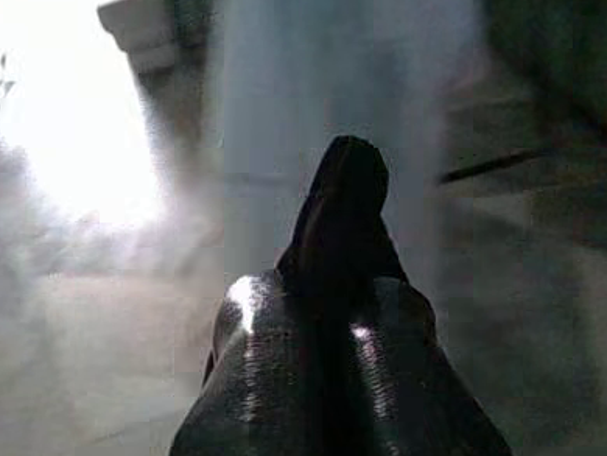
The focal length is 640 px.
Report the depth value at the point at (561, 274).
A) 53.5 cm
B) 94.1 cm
B
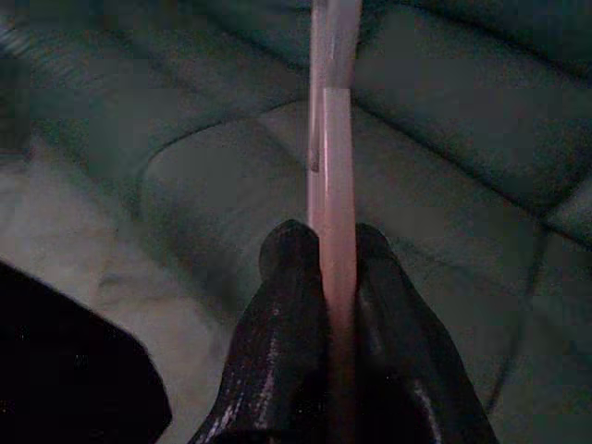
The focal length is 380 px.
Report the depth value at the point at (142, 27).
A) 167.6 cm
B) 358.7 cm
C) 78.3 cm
C
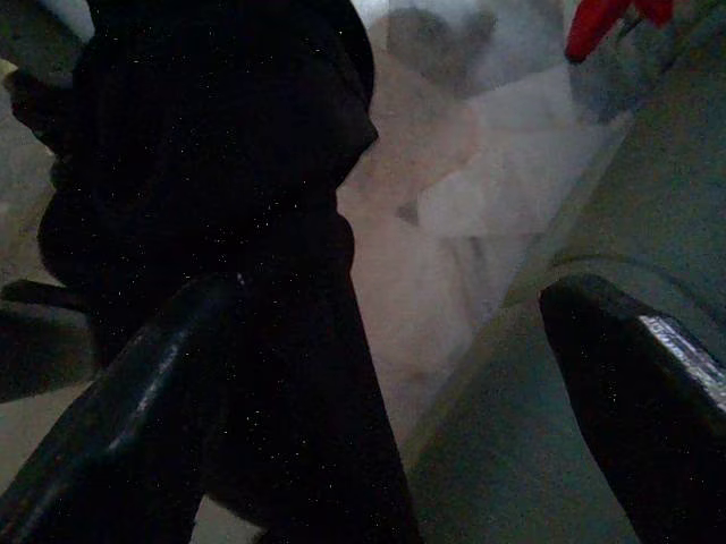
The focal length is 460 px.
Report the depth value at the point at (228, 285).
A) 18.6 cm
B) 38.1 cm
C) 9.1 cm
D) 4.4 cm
C
